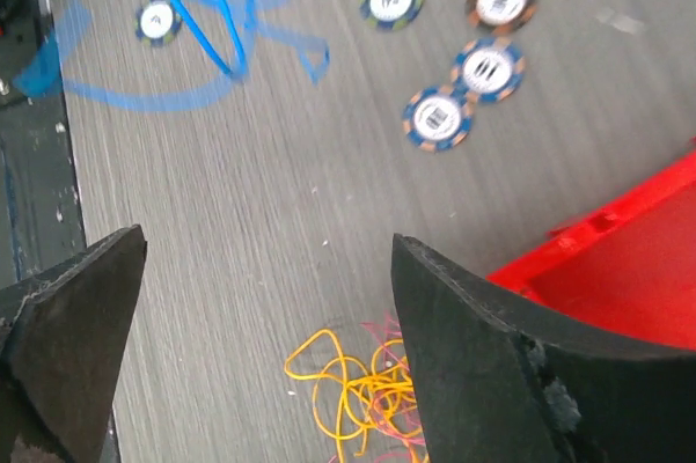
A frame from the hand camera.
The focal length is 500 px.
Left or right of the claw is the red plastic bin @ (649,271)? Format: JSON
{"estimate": "right"}
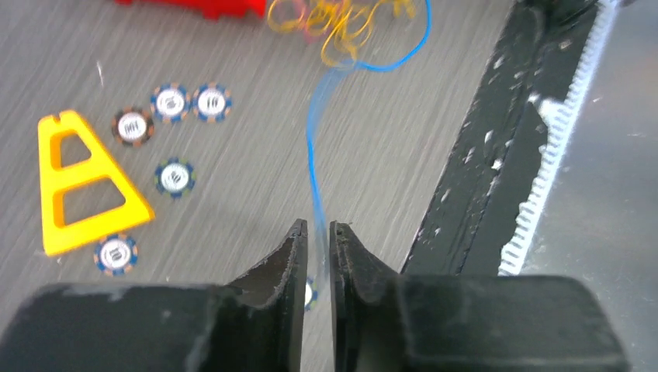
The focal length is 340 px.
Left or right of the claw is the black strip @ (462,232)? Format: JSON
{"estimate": "right"}
